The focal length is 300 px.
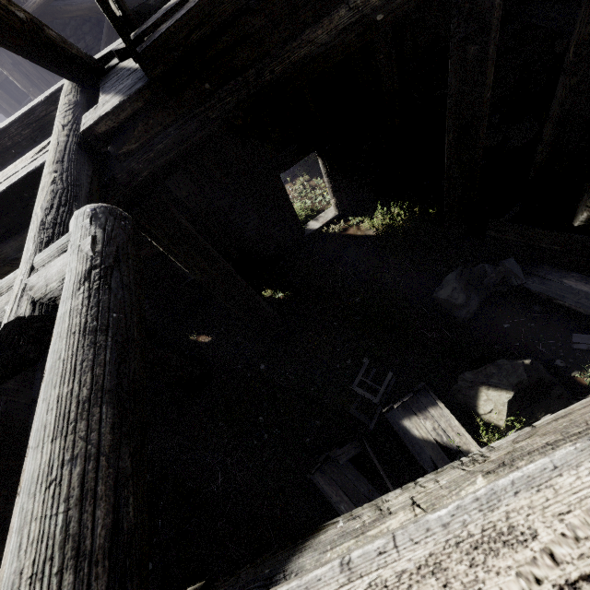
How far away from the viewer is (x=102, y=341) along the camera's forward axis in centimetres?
133

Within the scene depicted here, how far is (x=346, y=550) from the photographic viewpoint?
930 mm

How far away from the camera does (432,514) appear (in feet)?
1.95

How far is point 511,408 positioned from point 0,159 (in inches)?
362

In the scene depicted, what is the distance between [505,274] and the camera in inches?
210

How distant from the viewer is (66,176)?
255 centimetres

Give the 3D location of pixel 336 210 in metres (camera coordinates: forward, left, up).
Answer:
(8.61, -1.22, 2.46)

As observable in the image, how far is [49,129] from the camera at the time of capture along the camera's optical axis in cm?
468

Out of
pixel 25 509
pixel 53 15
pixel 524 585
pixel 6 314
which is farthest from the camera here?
pixel 53 15

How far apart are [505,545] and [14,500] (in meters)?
7.01

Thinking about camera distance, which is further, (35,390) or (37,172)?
(35,390)

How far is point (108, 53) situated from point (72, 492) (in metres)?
5.67

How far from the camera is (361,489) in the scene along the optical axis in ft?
17.0

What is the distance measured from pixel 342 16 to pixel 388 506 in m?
3.94

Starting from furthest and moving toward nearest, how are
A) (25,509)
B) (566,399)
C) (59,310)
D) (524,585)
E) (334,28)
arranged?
(566,399), (334,28), (59,310), (25,509), (524,585)

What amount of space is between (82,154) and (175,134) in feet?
3.00

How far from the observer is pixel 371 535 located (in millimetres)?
931

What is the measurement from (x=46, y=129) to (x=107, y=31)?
29.7 feet

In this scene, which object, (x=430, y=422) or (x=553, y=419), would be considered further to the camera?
(x=430, y=422)

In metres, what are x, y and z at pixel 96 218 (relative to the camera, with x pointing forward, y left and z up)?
(1.88, 1.27, 0.49)

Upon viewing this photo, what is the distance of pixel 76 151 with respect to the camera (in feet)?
9.43

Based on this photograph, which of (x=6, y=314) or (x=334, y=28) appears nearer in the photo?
(x=6, y=314)

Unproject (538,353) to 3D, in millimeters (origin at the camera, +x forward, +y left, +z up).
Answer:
(5359, -4430, -1064)
